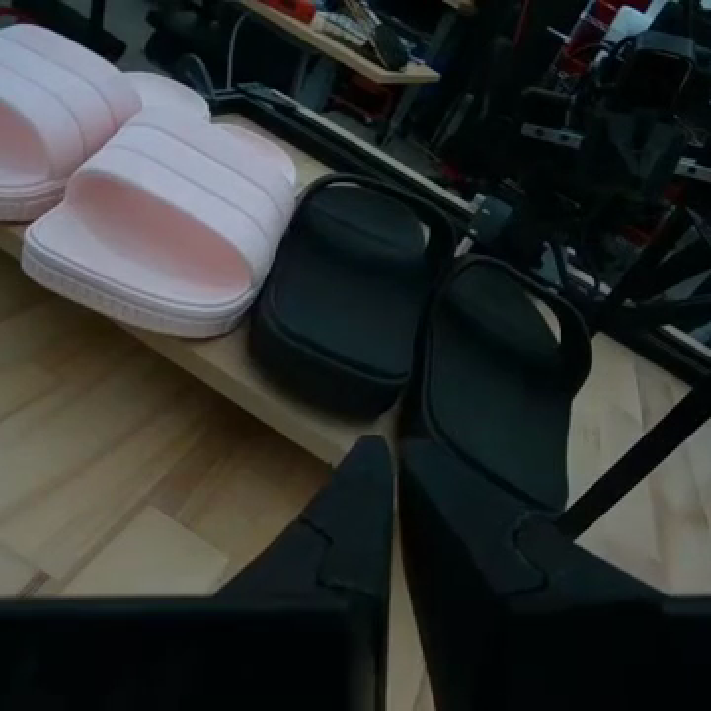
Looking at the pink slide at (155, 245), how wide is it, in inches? roughly 4 inches
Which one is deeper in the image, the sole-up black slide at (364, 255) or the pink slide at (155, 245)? The farther one is the sole-up black slide.
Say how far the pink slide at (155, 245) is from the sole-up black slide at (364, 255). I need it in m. About 0.13 metres apart.
